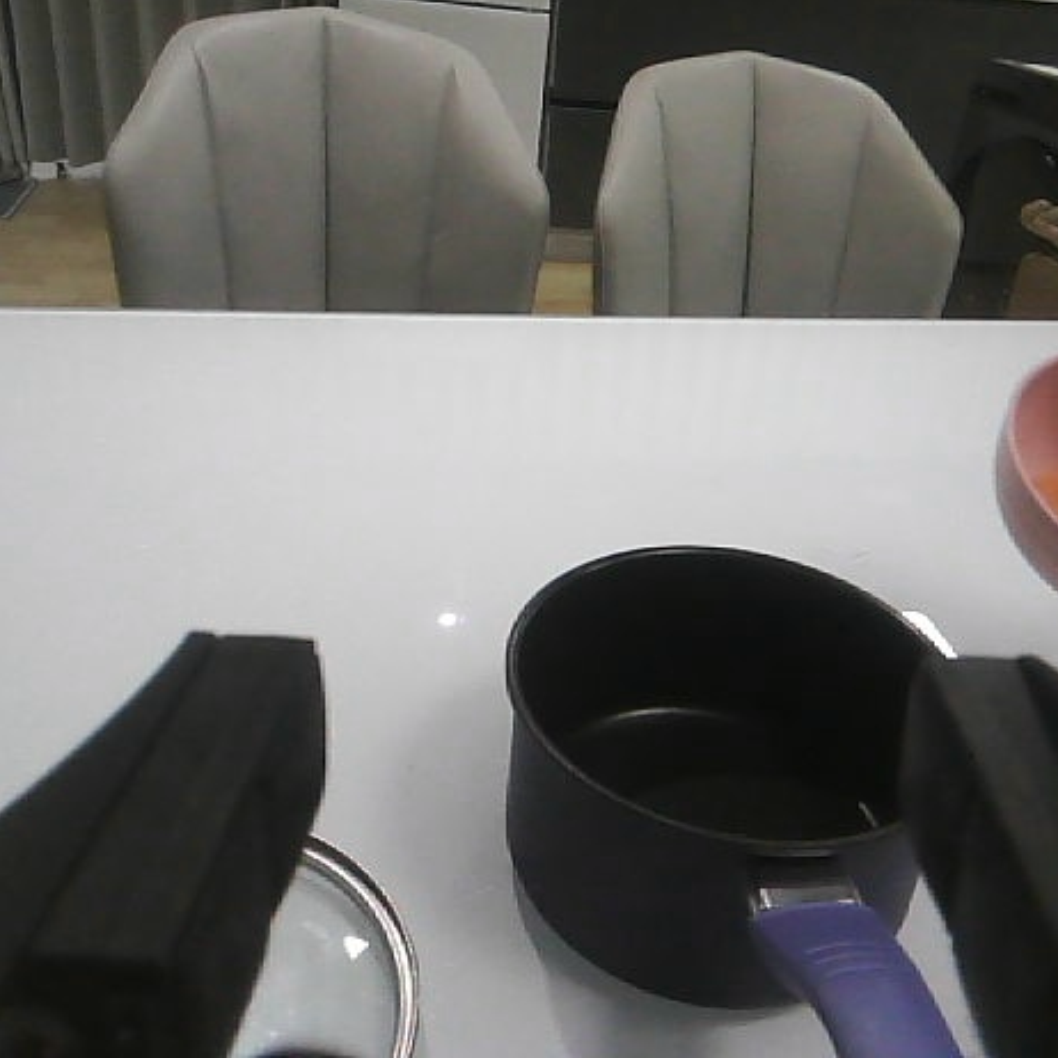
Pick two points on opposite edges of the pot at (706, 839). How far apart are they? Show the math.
True span ≈ 17.0 cm
Edges: (731, 550), (731, 1006)
Apparent span = 1006 − 550 = 456 px
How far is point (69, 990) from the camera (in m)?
0.068
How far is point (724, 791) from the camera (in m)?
0.469
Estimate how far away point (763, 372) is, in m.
0.894
